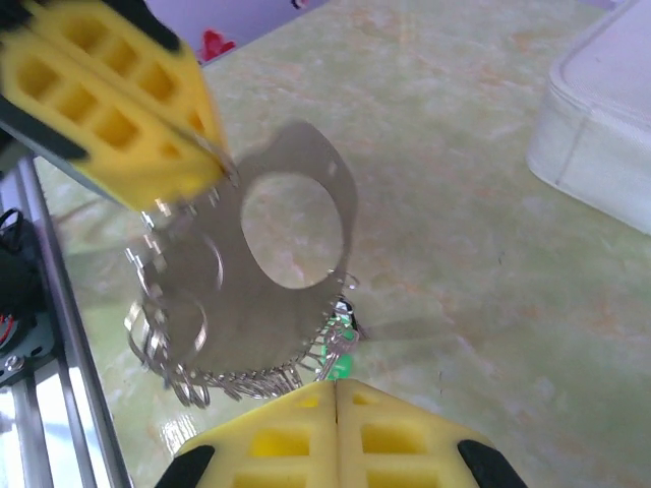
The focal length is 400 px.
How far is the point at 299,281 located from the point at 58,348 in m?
0.228

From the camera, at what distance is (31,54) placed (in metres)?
0.108

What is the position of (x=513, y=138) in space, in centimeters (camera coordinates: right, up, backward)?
(19.0, 10.9, -40.4)

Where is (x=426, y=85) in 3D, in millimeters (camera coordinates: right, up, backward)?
(118, 191, -474)

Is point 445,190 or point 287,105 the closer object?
point 445,190

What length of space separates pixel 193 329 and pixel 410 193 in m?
0.299

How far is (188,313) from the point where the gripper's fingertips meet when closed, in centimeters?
5.6

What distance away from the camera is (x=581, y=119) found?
0.299 meters

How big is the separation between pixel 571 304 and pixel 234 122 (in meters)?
0.416

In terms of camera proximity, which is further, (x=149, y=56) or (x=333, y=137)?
(x=333, y=137)

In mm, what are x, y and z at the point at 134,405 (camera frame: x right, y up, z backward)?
(-156, -130, -317)

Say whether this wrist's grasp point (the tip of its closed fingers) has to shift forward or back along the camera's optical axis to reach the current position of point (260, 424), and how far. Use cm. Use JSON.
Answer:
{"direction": "back", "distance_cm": 2.2}

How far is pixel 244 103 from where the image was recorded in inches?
20.45

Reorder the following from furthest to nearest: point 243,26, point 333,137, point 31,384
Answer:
point 243,26 > point 333,137 > point 31,384

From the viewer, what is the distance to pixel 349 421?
0.232 ft

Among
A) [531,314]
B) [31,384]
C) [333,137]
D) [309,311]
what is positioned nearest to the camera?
[309,311]

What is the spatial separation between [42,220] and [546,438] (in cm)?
54.4

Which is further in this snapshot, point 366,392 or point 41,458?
point 41,458

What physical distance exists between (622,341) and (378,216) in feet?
0.698

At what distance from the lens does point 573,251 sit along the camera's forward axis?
1.063ft

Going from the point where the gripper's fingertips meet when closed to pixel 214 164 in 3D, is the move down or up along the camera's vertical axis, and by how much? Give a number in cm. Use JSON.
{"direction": "up", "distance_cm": 6.1}

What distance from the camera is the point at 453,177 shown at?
389mm

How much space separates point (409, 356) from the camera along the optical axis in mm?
301

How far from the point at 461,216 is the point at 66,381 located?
0.379 m

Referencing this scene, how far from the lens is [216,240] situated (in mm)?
126

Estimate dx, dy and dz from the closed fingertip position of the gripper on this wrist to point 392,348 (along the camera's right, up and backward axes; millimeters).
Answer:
(48, -44, -214)

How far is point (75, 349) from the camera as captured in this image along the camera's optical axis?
0.357 meters
